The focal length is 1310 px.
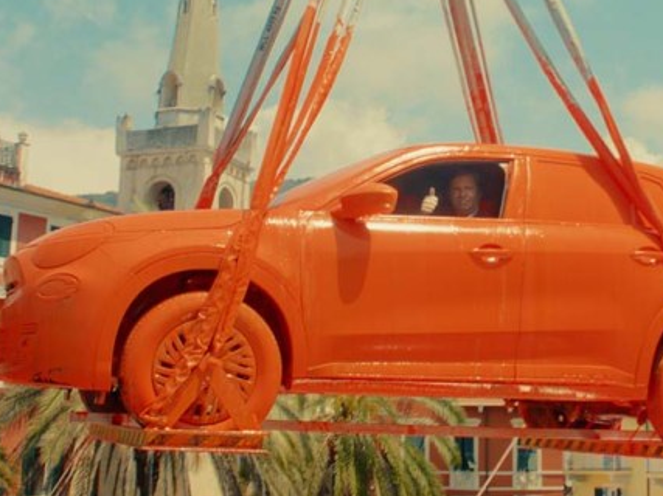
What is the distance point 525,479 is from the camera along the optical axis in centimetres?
5039

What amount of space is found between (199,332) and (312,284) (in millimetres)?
670

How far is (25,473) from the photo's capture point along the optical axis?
30632mm

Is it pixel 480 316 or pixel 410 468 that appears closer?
pixel 480 316

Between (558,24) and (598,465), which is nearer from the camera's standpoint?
(558,24)

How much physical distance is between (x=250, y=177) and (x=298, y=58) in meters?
63.8

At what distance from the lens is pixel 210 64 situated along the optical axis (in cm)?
7325

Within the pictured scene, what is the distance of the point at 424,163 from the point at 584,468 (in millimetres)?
44689

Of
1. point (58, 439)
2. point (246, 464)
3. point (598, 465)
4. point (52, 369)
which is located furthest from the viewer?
point (598, 465)

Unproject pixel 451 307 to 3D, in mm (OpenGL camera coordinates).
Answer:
(651, -325, -7134)

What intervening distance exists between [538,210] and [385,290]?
3.59ft

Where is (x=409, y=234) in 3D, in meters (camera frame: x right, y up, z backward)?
(0.43, 0.07, -7.19)

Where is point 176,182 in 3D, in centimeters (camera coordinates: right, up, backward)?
(-831, 355, -7119)

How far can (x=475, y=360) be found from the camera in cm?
714

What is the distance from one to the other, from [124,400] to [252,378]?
0.66m

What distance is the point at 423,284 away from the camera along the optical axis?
712cm

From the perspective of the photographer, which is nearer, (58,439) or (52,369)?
(52,369)

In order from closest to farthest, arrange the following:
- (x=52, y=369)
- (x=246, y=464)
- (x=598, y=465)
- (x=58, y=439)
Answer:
(x=52, y=369)
(x=58, y=439)
(x=246, y=464)
(x=598, y=465)

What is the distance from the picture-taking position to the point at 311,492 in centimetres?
3734

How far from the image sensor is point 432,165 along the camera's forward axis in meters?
7.64

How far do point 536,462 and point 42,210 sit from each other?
20.8 metres

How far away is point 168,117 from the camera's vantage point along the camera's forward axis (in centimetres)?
7277

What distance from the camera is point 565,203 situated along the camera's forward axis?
25.0 feet
